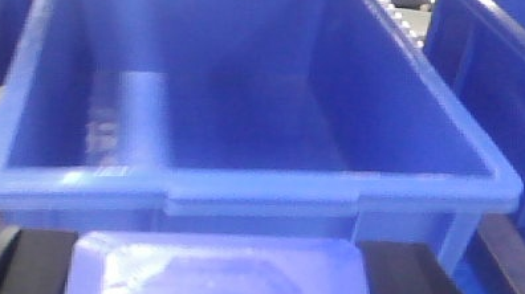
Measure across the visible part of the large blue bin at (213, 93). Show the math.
Real size ≈ 33.8 cm
Endpoints: (9, 73), (472, 120)
Size in the image = √((472 − 9)² + (120 − 73)²) = 465 px
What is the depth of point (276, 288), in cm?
9.2
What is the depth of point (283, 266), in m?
0.095
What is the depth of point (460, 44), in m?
0.722
